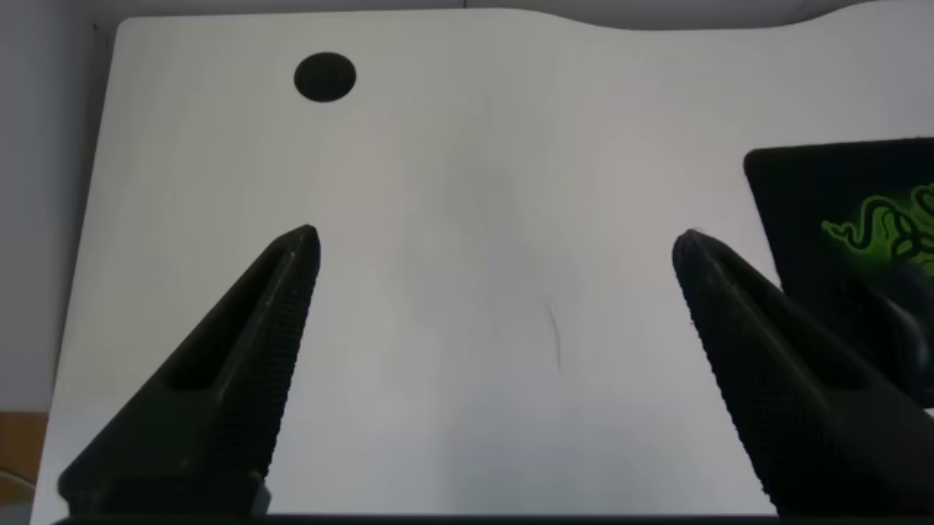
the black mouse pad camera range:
43.6 centimetres.
